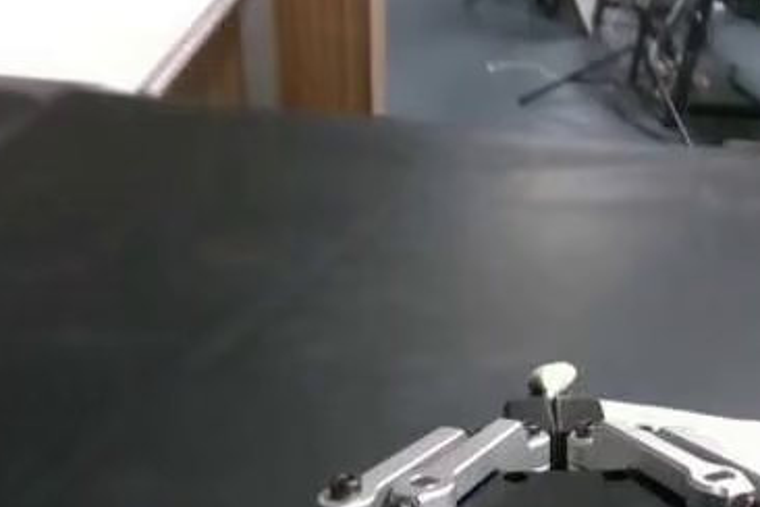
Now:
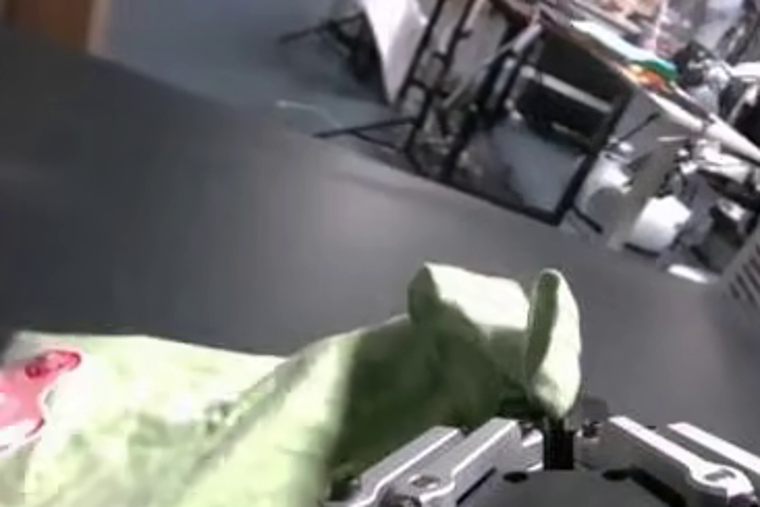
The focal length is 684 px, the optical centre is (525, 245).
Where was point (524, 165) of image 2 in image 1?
[748, 60]
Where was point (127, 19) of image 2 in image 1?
hidden
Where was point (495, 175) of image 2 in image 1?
[722, 80]
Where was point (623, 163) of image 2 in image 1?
out of view
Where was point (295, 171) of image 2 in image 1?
out of view
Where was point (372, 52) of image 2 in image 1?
out of view
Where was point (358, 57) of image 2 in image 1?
out of view
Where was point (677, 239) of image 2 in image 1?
out of view
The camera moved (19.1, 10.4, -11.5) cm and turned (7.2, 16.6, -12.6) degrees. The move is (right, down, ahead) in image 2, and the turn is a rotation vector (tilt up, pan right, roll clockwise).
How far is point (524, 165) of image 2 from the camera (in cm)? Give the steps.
Match in image 1: (748, 60)
Lens distortion: small
Corrected for the turn = (748, 60) rotated by (-7.2, -16.6, 12.6) degrees = (564, 185)
Disparity in x = 564 − 524 = 40 px
Pixels from centre = 564 − 525 = 39 px
Depth = (focal length × move right − pixels from centre × move ahead) / disparity = (684 × 19.1 − 39 × (-11.5)) / 40 = (13064.4 − (-448.5)) / 40 = 13512.9 / 40 = 337.8 cm
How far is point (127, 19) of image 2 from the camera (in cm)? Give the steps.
Match in image 1: hidden, so can't triangulate
Depth ≈ 253.3 cm
